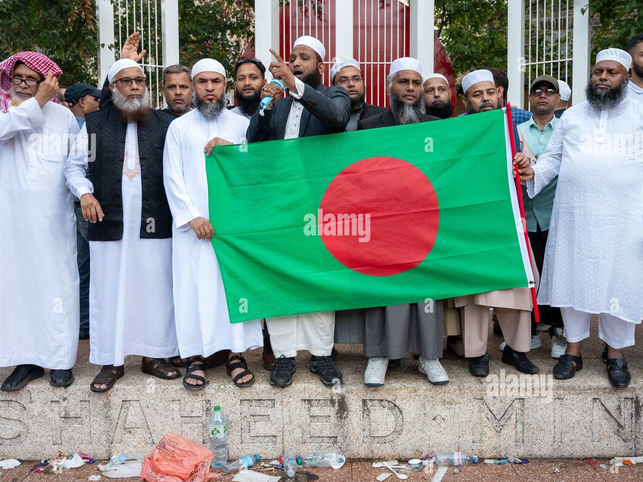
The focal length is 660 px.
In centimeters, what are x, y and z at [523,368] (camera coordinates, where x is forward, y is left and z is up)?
(402, -123, -78)

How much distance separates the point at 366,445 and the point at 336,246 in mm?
1193

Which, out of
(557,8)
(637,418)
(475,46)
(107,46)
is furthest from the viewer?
(475,46)

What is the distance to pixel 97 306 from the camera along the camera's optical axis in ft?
13.5

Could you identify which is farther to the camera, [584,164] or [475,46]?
[475,46]

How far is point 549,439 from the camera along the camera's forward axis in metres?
3.85

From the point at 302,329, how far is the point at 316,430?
607mm

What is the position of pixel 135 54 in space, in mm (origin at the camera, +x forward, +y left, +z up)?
(4498, 1240, 1244)

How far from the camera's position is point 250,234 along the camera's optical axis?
406 cm

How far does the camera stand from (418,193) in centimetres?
402

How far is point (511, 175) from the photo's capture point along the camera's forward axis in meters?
4.00

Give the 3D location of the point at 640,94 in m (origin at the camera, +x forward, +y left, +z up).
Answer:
(4.61, -2.22, 1.02)

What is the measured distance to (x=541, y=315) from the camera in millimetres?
4871

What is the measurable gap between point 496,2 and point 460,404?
11505 millimetres

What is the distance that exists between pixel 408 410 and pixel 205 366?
4.30 ft

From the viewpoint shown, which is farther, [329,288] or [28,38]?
[28,38]

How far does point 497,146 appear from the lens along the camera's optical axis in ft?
13.2

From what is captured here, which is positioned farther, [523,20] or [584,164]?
[523,20]

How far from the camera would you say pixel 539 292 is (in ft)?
13.7

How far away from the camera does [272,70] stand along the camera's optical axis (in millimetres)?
3632

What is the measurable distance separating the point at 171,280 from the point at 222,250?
0.40 m

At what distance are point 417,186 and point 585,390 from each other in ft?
5.09

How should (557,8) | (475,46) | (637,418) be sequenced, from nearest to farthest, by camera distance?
(637,418)
(557,8)
(475,46)
